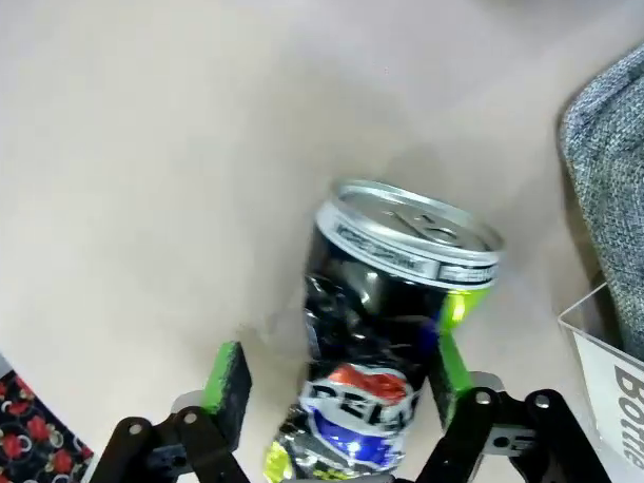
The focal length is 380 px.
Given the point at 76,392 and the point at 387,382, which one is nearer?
the point at 387,382

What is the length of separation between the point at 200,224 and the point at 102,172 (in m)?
0.05

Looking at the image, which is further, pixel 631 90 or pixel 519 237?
pixel 519 237

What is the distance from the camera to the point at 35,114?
0.433 ft

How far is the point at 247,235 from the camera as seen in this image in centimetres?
14.4

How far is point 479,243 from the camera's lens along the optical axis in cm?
9.8

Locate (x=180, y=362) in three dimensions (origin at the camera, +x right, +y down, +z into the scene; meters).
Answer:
(-0.069, 0.058, 0.170)

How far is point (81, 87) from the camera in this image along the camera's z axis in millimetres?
127

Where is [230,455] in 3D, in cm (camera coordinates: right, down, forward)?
(-2.3, 5.3, 8.3)

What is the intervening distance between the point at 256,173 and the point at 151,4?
79mm

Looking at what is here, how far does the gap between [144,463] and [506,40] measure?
17.4 centimetres

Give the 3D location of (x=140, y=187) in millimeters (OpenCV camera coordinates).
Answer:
(-73, -22, 140)

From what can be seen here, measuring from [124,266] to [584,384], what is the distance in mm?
235

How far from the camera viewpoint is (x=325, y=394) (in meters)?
0.11

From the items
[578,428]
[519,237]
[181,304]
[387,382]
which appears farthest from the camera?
[181,304]

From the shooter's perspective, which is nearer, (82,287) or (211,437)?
(211,437)

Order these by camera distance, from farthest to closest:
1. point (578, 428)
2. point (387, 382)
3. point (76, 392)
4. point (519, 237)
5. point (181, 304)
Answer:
1. point (76, 392)
2. point (181, 304)
3. point (519, 237)
4. point (387, 382)
5. point (578, 428)

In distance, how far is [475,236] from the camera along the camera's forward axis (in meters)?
0.10

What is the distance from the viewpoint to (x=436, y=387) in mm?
123

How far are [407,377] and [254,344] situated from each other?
0.249 ft

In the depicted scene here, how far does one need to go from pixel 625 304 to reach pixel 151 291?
19.5 cm

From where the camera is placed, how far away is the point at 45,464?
539mm

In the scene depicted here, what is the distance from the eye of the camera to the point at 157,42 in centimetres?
12.0
